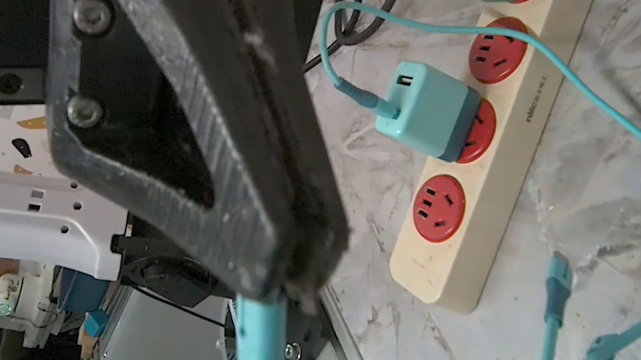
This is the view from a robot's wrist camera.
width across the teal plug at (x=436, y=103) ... 4.9 cm.
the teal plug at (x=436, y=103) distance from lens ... 28.0 cm.
